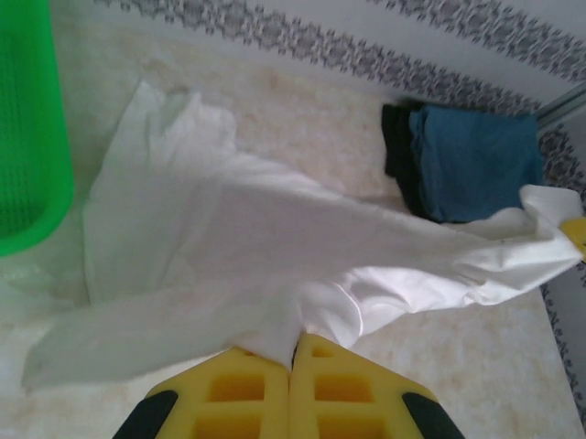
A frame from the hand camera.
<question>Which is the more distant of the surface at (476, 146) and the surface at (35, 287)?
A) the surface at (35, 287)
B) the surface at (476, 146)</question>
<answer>B</answer>
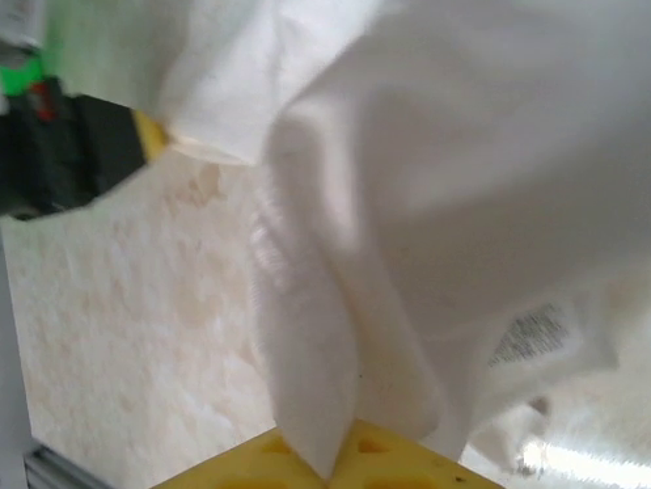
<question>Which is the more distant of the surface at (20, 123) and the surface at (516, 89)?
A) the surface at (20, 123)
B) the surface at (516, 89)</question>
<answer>A</answer>
